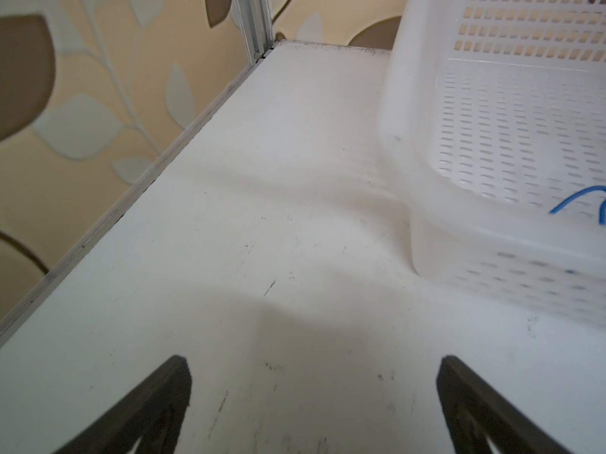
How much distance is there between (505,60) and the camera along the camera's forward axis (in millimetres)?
274

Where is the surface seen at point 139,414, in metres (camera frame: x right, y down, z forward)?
(-0.044, 0.048, 0.071)

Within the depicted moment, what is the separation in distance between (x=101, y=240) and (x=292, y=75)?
10.40 inches

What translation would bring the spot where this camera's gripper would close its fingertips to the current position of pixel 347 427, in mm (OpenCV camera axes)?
(19, 44, 32)

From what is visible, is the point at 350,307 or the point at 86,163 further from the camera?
the point at 86,163

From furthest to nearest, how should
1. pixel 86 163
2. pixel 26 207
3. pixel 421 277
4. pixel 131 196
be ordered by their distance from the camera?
pixel 131 196 > pixel 86 163 > pixel 26 207 > pixel 421 277

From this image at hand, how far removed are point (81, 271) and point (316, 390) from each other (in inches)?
7.31

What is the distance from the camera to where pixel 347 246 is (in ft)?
0.589

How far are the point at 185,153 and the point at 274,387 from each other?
21.5 centimetres

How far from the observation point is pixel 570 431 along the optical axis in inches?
4.52

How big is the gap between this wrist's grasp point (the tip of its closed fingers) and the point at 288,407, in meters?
0.056

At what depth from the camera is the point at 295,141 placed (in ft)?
0.813

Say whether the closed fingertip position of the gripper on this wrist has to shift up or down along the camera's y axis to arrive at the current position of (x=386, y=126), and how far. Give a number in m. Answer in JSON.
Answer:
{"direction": "up", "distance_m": 0.081}

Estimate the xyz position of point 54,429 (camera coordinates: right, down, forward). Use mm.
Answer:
(-131, 100, 141)

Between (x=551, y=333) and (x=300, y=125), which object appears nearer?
(x=551, y=333)

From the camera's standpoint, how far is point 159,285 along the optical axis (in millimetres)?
180

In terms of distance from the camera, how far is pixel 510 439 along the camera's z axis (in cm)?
5.8

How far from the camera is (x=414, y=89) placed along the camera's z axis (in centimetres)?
9.6

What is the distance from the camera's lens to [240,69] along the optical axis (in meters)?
0.424

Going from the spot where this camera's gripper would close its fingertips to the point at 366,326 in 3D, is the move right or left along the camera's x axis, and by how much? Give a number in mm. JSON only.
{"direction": "right", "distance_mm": 35}

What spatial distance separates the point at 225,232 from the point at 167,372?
122mm

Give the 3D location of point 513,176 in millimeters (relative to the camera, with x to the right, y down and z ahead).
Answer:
(168, -38, 193)

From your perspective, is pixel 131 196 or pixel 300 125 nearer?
pixel 300 125

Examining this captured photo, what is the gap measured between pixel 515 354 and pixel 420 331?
5.0cm

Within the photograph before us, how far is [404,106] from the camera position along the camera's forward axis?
88 millimetres

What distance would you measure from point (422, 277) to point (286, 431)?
113 millimetres

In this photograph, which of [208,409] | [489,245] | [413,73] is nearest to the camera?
[489,245]
